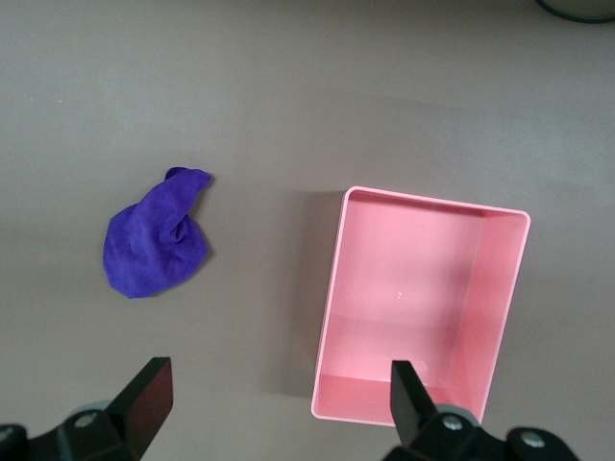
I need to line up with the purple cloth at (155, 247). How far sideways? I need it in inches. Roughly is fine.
8 in left
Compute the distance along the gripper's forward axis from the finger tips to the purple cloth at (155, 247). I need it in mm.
368 mm
